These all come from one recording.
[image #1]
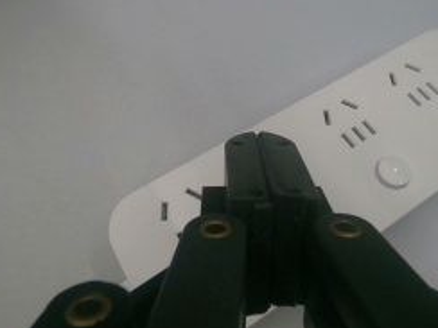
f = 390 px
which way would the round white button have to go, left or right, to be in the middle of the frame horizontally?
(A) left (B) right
A
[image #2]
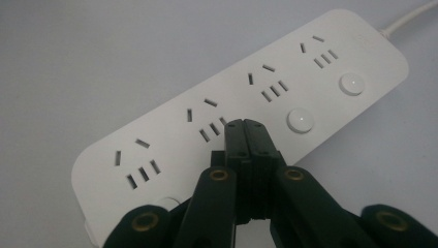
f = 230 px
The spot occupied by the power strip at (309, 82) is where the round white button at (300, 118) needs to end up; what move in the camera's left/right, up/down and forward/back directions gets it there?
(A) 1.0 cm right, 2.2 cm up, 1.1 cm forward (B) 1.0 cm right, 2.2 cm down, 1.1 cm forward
A
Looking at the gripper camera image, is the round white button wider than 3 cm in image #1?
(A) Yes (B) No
B
